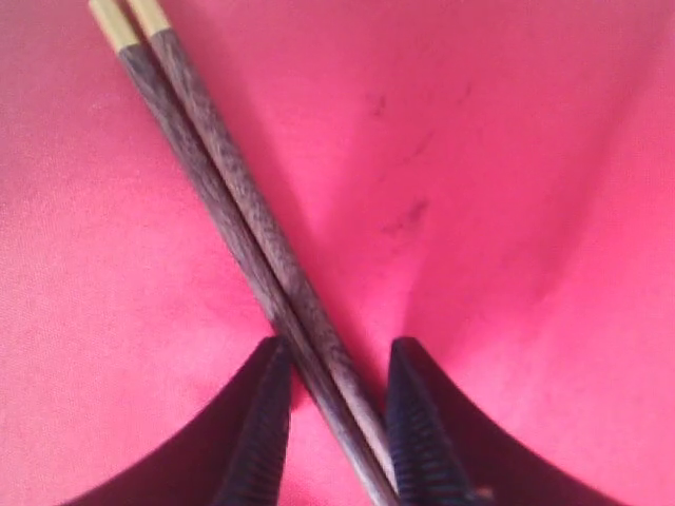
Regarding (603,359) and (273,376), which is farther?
(603,359)

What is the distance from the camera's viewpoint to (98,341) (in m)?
0.12

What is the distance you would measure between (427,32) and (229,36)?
0.05 metres

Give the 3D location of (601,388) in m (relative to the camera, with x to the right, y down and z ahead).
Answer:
(0.063, 0.037, 0.123)

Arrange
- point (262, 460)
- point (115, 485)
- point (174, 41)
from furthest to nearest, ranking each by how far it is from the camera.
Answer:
point (174, 41) > point (262, 460) > point (115, 485)

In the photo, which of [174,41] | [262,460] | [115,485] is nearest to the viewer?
[115,485]

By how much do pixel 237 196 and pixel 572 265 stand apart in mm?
80

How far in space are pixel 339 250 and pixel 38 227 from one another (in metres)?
0.07

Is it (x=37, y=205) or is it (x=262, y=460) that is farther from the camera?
(x=37, y=205)

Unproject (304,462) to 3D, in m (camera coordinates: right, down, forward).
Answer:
(-0.007, 0.052, 0.119)

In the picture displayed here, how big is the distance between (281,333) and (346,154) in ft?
0.14

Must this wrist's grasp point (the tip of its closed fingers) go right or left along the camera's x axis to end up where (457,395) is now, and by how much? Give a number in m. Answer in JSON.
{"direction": "right", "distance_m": 0.020}

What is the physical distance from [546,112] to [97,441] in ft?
0.42

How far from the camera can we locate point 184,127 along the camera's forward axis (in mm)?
113

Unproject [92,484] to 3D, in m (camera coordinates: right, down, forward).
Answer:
(-0.054, 0.056, 0.116)

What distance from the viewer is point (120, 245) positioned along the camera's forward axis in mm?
119

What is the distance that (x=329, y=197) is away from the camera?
0.12m

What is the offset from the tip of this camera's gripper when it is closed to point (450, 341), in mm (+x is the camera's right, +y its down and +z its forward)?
(25, -8, 2)

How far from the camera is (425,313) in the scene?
0.12 m

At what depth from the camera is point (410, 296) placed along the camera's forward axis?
0.399ft

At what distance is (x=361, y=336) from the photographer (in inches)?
4.62

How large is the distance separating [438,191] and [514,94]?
0.098 feet

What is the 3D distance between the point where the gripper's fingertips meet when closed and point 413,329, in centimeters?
2.0

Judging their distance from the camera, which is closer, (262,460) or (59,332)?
(262,460)

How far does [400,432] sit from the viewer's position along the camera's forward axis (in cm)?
10.2

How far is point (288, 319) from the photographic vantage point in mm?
114

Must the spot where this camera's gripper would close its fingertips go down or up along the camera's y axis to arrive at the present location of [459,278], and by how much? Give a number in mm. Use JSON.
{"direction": "up", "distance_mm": 23}
